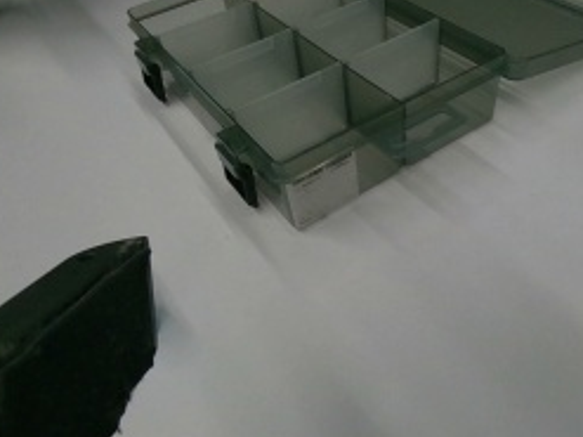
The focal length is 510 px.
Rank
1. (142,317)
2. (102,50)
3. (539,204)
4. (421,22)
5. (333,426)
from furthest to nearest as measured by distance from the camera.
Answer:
(102,50) > (421,22) > (539,204) > (333,426) > (142,317)

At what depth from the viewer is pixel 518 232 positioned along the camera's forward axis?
0.216 m

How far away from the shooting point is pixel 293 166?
209 mm

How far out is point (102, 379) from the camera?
0.076 metres

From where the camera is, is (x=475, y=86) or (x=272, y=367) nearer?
(x=272, y=367)

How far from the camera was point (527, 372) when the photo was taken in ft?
0.575

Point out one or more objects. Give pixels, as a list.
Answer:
- box (312, 62)

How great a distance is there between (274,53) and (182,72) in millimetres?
52

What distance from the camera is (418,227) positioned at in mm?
229

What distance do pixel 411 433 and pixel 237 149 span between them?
5.37 inches

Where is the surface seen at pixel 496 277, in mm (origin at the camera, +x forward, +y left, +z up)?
(203, -85, -24)

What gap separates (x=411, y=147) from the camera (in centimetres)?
24.2

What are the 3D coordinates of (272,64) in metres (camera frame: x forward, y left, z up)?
(0.291, 0.010, 0.086)

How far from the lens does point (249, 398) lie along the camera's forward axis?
190mm

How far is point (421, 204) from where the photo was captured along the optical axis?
23.8 cm

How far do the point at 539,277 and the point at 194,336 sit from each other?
0.466 ft

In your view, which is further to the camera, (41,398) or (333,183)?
(333,183)

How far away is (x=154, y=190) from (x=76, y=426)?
214mm
